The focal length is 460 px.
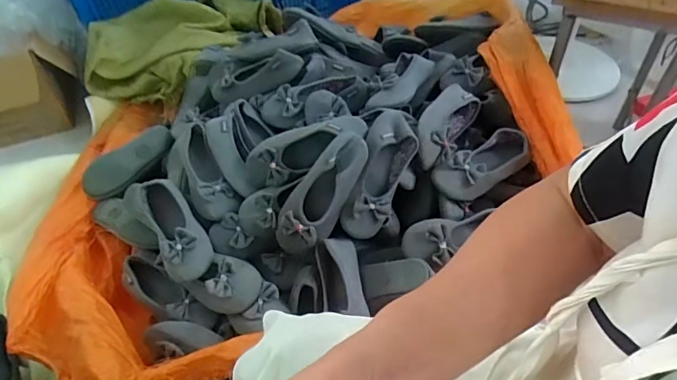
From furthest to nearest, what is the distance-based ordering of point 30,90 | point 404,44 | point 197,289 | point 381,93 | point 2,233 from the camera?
point 30,90
point 404,44
point 2,233
point 381,93
point 197,289

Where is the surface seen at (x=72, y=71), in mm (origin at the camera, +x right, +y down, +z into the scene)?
(-918, -409, 1585)

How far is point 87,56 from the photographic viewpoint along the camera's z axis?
5.252 ft

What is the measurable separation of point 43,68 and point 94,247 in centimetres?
79.3

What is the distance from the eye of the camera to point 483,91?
103.8 cm

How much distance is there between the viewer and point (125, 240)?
1057 mm

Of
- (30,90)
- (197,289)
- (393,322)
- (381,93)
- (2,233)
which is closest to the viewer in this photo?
(393,322)

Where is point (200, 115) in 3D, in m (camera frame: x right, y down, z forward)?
(-0.362, -0.196, 1.205)

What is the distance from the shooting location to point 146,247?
103.2 centimetres

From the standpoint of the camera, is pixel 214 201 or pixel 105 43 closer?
pixel 214 201

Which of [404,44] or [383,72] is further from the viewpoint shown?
[404,44]

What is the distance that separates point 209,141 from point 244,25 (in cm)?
82.8

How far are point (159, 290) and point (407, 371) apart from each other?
30.03 inches

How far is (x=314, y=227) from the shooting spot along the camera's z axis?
0.823 m

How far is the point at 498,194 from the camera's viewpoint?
0.966 meters

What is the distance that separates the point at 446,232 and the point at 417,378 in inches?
21.59

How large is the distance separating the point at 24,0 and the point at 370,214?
1.490m

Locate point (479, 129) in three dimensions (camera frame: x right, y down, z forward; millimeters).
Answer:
(313, -135, 1023)

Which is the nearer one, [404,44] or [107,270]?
[107,270]

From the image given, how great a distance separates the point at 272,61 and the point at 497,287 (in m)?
0.917

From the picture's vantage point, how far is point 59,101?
1.573 meters

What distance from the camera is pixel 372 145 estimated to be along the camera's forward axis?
2.790 ft

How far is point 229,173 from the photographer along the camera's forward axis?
3.150ft
